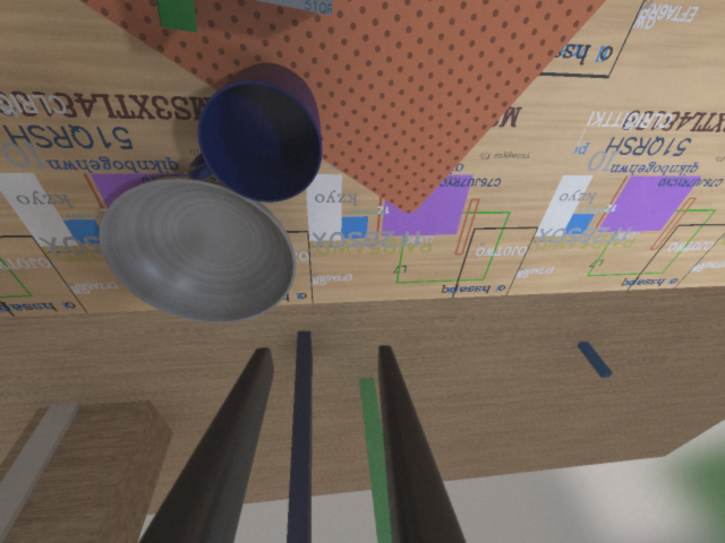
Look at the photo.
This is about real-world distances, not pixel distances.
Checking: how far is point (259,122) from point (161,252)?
18.6 cm.

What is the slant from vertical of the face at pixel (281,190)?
0°.

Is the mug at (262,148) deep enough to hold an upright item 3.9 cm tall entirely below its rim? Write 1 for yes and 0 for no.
1

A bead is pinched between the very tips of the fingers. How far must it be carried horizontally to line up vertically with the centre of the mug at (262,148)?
4.0 cm.

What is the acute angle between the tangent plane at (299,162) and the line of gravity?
2°.

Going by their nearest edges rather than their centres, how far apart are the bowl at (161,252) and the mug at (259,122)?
0.5 cm.

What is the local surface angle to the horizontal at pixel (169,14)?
16°.

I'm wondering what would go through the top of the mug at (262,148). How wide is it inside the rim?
8.0 cm.

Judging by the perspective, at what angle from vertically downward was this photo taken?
41°.

